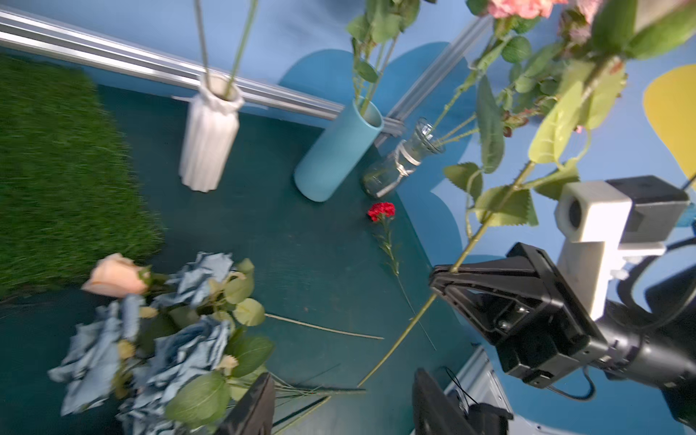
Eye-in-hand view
Are my finger tips less than 0.6 m off from the blue vase at column 330, row 160?
A: Yes
B: No
A

